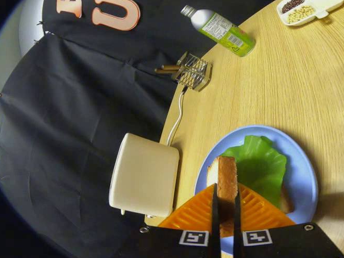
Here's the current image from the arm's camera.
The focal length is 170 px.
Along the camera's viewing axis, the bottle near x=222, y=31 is 29 cm out.
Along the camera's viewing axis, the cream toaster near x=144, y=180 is 39 cm out.
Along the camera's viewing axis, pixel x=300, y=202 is 12 cm out.
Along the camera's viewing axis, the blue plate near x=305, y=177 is 12 cm out.
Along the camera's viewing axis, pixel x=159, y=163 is 42 cm out.
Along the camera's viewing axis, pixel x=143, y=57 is 101 cm out.
